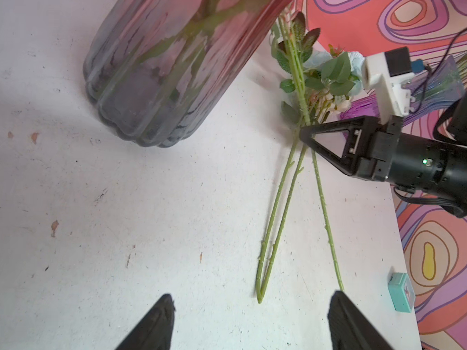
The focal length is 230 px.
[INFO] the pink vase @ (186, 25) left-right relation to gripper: Left
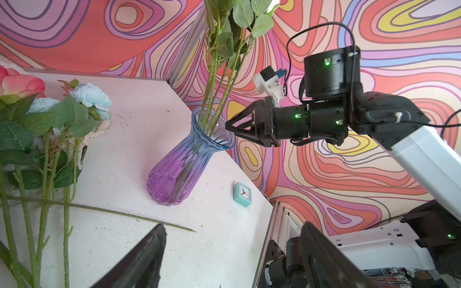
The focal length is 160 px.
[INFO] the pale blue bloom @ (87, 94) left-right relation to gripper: Left
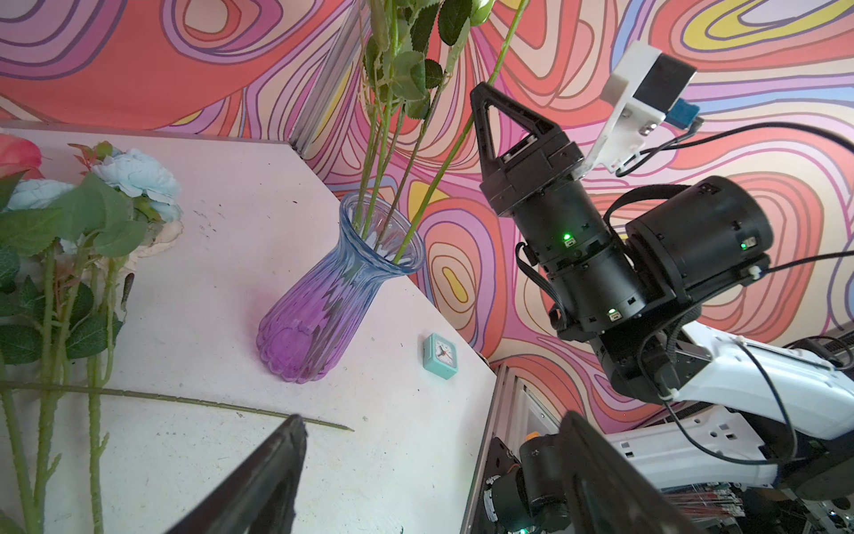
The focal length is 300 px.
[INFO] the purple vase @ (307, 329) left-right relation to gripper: Left
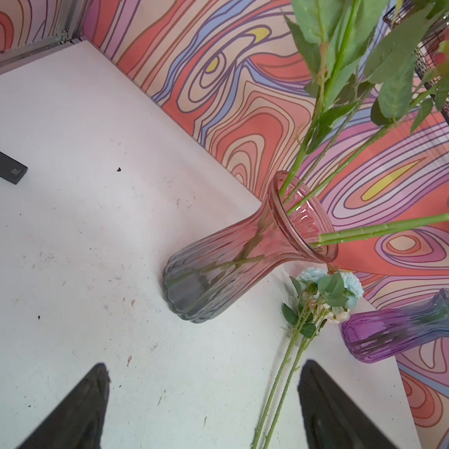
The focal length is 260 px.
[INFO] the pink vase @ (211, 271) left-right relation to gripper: Right
